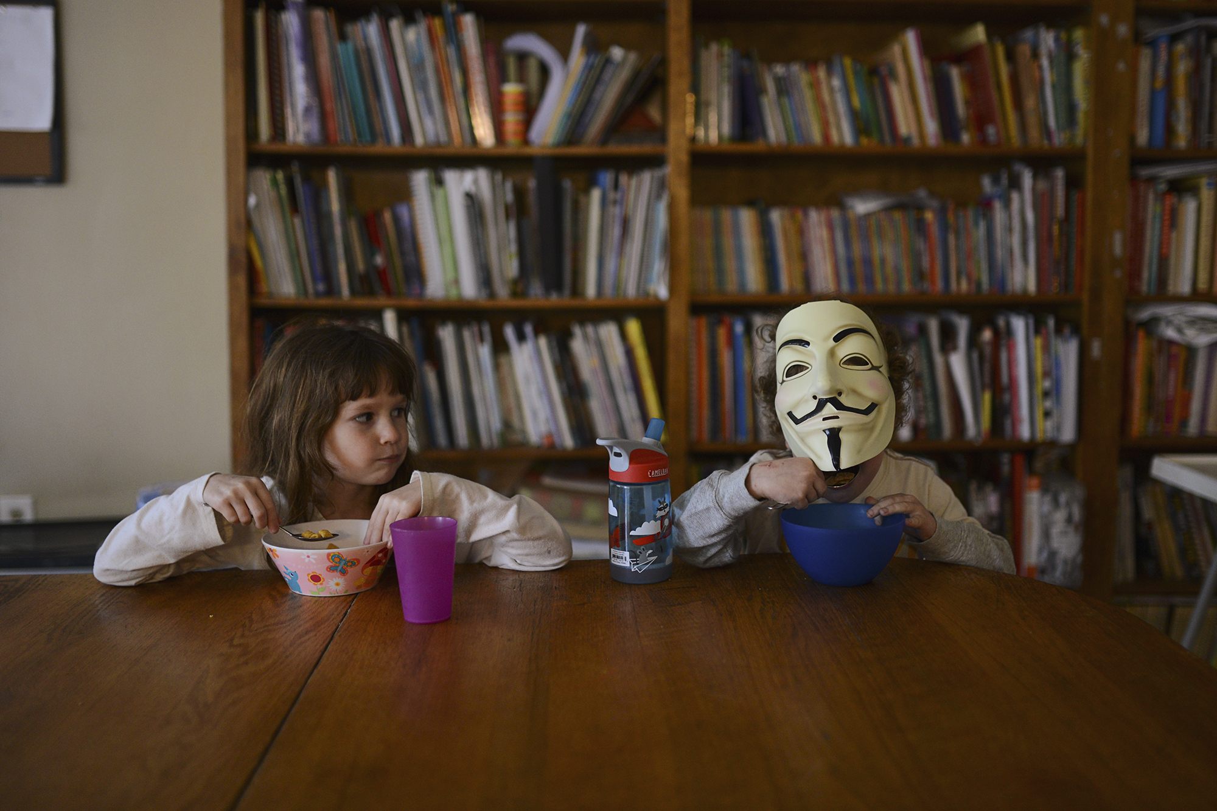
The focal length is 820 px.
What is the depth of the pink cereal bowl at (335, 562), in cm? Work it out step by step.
Edges: (272, 560), (392, 545)
True size ≈ 14.7 cm
Apparent size = √((392 − 272)² + (560 − 545)²) = 121 px
Distance from the camera = focal length × true size ÷ apparent size = 820 × 14.7 ÷ 121 = 99.6 cm
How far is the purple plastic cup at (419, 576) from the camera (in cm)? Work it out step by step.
Edges: (423, 517), (423, 623)
True size ≈ 11.8 cm
Apparent size = 623 − 517 = 106 px
Distance from the camera = focal length × true size ÷ apparent size = 820 × 11.8 ÷ 106 = 91.3 cm
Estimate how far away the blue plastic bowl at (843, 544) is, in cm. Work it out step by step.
Edges: (781, 526), (904, 526)
True size ≈ 15.4 cm
Apparent size = 904 − 781 = 123 px
Distance from the camera = focal length × true size ÷ apparent size = 820 × 15.4 ÷ 123 = 102.7 cm
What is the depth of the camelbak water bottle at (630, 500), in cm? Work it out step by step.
Edges: (652, 419), (667, 579)
True size ≈ 20.4 cm
Apparent size = √((667 − 652)² + (579 − 419)²) = 161 px
Distance from the camera = focal length × true size ÷ apparent size = 820 × 20.4 ÷ 161 = 103.9 cm
